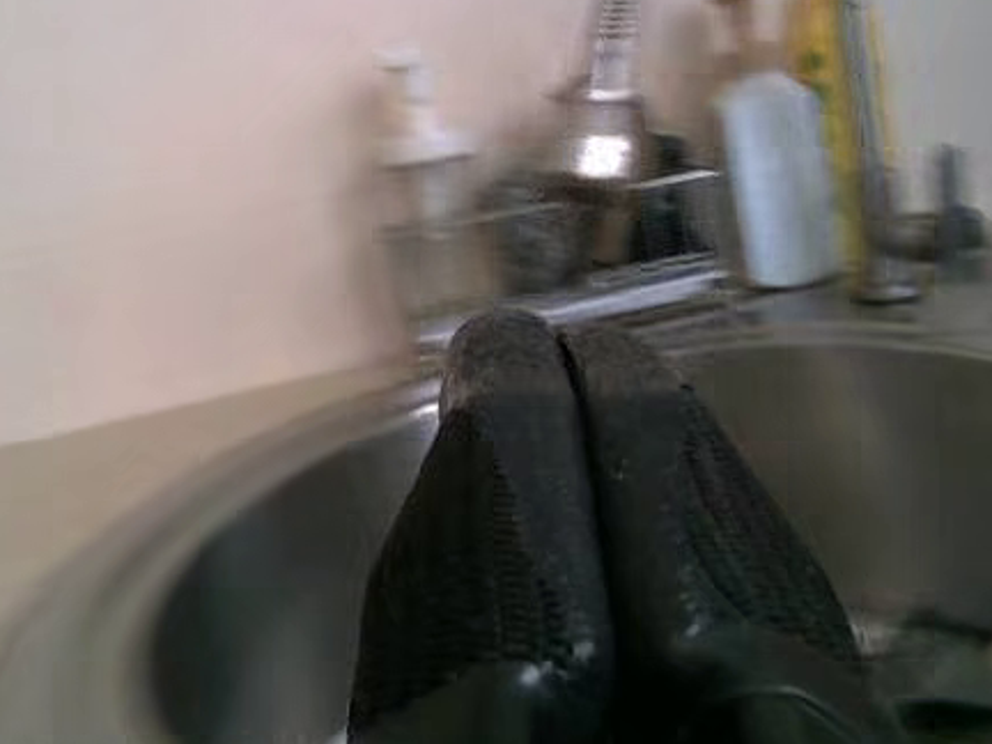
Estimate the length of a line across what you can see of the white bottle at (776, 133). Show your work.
True size ≈ 5.8 cm
Edges: (723, 143), (820, 125)
Apparent size = √((820 - 723)² + (143 - 125)²) = 99 px
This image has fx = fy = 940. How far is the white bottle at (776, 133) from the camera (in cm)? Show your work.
Depth = focal length · true size / apparent size = 940 · 5.8 / 99 = 55.1 cm
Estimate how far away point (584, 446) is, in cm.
7.1
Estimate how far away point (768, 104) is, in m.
0.556
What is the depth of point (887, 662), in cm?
44.2
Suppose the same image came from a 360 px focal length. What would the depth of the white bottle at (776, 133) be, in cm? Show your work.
Depth = focal length · true size / apparent size = 360 · 5.8 / 99 = 21.1 cm
